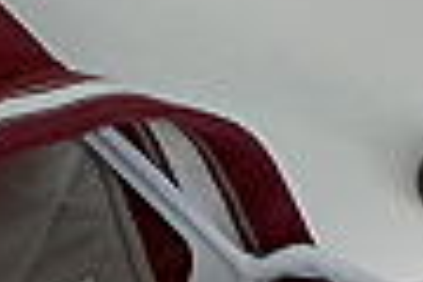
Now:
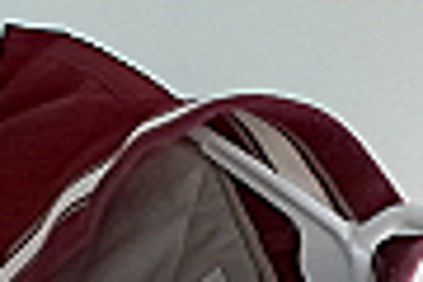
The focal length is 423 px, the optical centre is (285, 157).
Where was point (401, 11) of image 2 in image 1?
[267, 21]
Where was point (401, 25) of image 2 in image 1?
[261, 41]
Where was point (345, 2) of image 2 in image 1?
out of view
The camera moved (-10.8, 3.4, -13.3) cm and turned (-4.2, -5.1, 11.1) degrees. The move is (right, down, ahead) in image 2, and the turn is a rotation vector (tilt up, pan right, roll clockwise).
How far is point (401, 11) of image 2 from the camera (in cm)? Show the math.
Same point in image 1: (267, 21)
Lens distortion: small
Without the rotation = (267, 21) rotated by (4.2, 5.1, -11.1) degrees = (275, -11)
Parallax in x = 275 − 401 = -126 px
Pixels from centre = 275 − 285 = -10 px
Depth = (focal length × move right − pixels from centre × move ahead) / parallax = (423 × (-10.8) − (-10) × (-13.3)) / (-126) = (-4568.4 − 133) / (-126) = -4701.4 / (-126) = 37.3 cm
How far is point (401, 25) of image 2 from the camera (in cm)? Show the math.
Same point in image 1: (261, 41)
Lens distortion: small
Without the rotation = (261, 41) rotated by (4.2, 5.1, -11.1) degrees = (273, 11)
Parallax in x = 273 − 401 = -128 px
Pixels from centre = 273 − 285 = -12 px
Depth = (focal length × move right − pixels from centre × move ahead) / parallax = (423 × (-10.8) − (-12) × (-13.3)) / (-128) = (-4568.4 − 159.6) / (-128) = -4728 / (-128) = 36.9 cm
